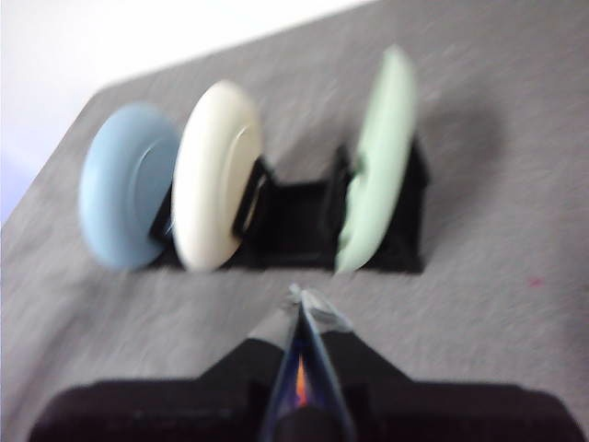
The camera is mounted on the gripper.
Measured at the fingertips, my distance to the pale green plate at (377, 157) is 0.158 m.
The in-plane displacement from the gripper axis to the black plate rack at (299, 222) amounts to 0.002 m left and 0.108 m down.
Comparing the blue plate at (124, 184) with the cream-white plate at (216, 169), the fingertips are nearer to the cream-white plate.
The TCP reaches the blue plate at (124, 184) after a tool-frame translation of 0.185 m left, 0.051 m down and 0.306 m forward.
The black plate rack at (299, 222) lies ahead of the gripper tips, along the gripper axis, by 0.340 m.
